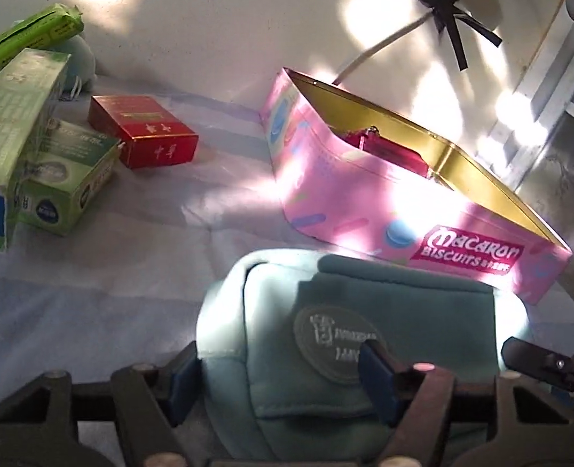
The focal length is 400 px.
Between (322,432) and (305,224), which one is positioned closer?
(322,432)

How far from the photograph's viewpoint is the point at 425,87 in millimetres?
578

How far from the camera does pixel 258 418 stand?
12.1cm

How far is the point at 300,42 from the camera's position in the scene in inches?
18.84

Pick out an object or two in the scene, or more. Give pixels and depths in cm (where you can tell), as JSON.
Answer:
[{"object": "green wipes pack", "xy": [25, 39], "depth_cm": 24.6}, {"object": "open pink macaron biscuit tin", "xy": [404, 213], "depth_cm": 27.2}, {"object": "light blue zip pouch", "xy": [345, 320]}, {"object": "striped bedsheet", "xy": [25, 320], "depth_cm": 13.2}, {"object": "dark pink pouch", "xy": [391, 154]}, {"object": "smaller green box", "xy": [70, 181], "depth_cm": 17.6}]

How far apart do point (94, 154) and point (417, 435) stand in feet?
0.68

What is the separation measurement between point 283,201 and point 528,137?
59.9cm

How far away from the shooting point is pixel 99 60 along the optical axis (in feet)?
1.34

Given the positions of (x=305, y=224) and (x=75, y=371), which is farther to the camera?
(x=305, y=224)

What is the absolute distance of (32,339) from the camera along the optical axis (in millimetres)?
127

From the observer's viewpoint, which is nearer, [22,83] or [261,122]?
[22,83]

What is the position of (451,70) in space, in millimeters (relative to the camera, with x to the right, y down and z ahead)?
(268, -268, 573)

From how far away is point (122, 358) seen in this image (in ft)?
0.46

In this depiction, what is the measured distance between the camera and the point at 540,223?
0.40 m

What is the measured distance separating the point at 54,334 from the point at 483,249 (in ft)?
1.00

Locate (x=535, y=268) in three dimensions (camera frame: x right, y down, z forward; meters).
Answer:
(0.236, 0.030, 0.325)

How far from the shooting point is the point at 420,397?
3.25 inches

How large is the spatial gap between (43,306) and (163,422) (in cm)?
10.3
